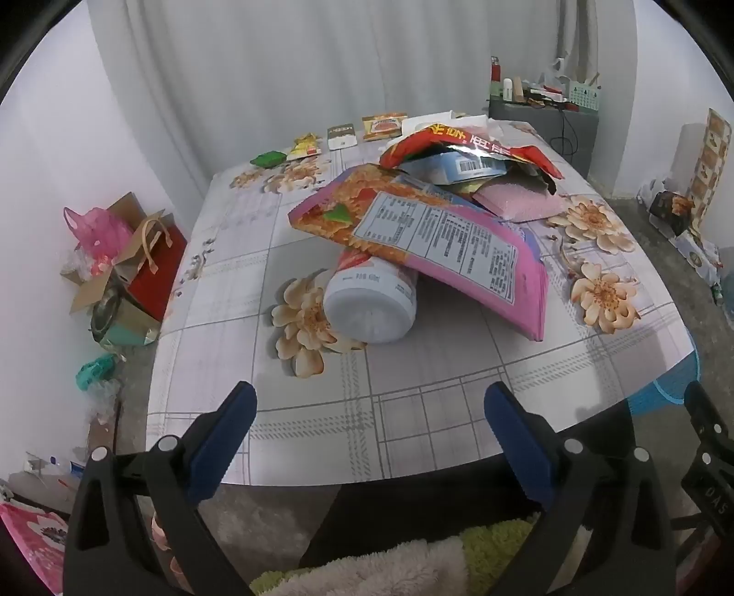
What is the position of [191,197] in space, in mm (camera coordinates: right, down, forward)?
(-802, -508, 1039)

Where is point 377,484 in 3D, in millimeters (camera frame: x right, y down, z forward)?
(7, 124, 172)

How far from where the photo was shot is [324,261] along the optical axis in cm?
28.8

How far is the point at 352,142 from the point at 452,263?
407 millimetres

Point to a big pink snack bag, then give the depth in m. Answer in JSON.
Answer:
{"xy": [441, 234], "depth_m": 0.191}

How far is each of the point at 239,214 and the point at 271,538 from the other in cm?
75.4

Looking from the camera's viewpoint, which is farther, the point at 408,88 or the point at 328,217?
the point at 408,88

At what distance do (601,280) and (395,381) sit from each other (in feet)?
0.751

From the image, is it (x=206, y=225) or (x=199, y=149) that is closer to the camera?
(x=206, y=225)

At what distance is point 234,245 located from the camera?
34.3 centimetres

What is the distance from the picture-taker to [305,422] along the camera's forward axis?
19.2 centimetres

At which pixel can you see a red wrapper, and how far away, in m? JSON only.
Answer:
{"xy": [459, 142], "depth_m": 0.219}

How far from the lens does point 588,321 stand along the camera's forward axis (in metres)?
0.191

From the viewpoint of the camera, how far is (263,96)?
2.651 feet

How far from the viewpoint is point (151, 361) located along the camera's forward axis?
0.893 m

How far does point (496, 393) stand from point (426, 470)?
0.098m

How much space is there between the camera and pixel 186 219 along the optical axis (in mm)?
1017

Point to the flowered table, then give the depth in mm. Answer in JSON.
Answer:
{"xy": [413, 413], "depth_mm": 183}

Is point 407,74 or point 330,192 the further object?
point 407,74

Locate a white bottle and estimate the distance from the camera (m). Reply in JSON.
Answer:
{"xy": [372, 303], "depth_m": 0.179}

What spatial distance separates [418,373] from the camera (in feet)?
0.654
